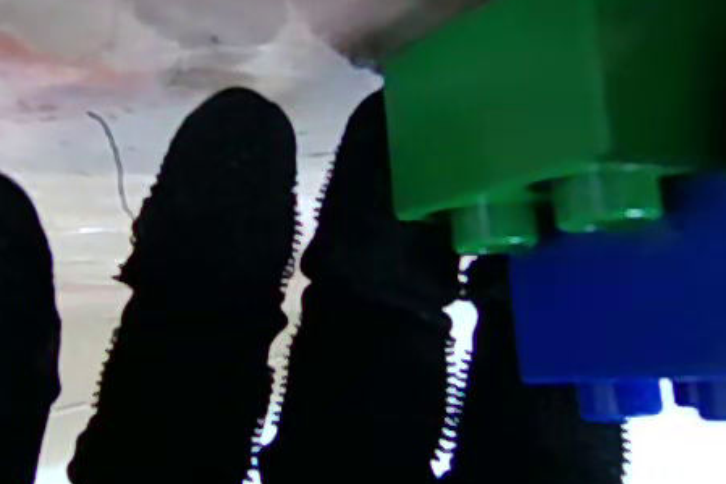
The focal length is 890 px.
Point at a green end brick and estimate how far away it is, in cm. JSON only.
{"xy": [555, 104], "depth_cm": 7.9}
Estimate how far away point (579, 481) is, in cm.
10.5
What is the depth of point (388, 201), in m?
0.10
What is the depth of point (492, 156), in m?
0.09
